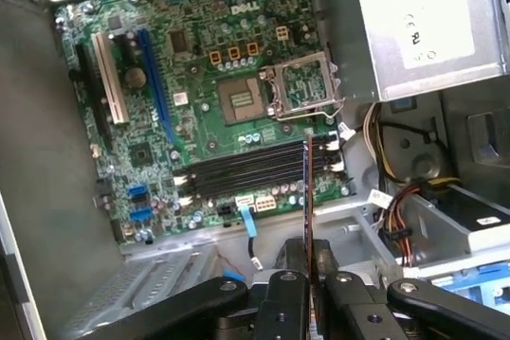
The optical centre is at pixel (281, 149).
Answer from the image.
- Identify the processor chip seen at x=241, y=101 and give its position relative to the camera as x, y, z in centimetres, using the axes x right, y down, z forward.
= (-3.9, -4.6, 36.4)
